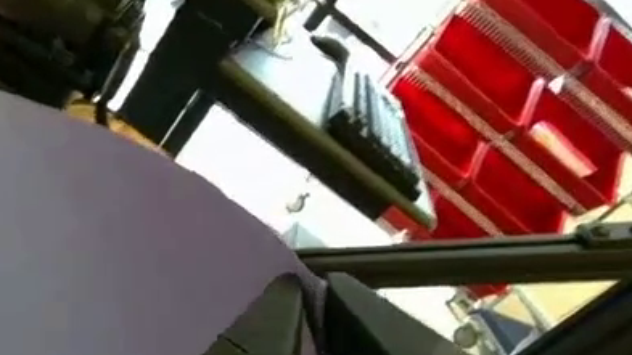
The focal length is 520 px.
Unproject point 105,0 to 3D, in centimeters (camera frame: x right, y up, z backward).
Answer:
(-10.1, 8.5, -24.5)

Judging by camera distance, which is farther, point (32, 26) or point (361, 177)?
point (361, 177)

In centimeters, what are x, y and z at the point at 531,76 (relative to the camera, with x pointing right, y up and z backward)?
(103.1, 48.5, -269.5)

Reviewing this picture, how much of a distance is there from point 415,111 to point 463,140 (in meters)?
0.30

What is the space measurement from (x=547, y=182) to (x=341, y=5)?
145.5cm

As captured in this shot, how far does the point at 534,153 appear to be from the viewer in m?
2.70

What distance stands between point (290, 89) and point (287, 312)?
2.218ft

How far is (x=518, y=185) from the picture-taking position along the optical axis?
2848mm

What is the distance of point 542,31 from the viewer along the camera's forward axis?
8.231ft

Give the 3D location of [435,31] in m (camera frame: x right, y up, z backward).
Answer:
(0.571, 0.713, -2.690)

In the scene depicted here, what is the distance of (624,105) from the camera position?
258.3cm

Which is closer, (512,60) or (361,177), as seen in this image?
(361,177)

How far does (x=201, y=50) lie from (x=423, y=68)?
82.98 inches

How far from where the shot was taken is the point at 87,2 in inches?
9.49

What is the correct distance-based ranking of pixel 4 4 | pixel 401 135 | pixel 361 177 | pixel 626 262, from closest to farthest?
pixel 4 4 → pixel 626 262 → pixel 361 177 → pixel 401 135

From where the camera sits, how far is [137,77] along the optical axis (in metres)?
0.70

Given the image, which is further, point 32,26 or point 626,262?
point 626,262

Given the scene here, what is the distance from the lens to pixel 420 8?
2.96 metres

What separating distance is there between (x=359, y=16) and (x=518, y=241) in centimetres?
291.8

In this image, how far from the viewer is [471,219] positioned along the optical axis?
284.5cm

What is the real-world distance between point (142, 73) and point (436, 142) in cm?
230.0

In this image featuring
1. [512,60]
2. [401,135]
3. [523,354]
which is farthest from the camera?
[512,60]

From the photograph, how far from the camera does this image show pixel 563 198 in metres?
2.76
